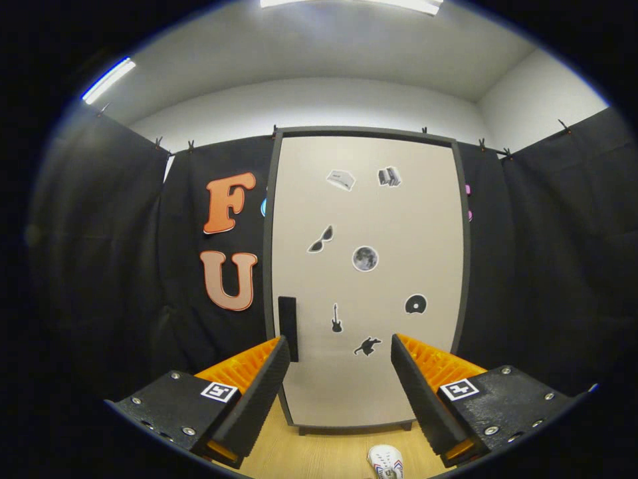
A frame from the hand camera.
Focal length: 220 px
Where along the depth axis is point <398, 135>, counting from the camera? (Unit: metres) 0.354m.
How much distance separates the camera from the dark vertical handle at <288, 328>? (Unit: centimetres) 33.1cm.
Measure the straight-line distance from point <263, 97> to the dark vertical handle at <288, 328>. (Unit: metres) 1.686m.
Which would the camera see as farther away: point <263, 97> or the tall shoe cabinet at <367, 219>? Point <263, 97>.
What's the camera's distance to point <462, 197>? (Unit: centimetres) 33.7cm.
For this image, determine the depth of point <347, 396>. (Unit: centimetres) 32.9cm.
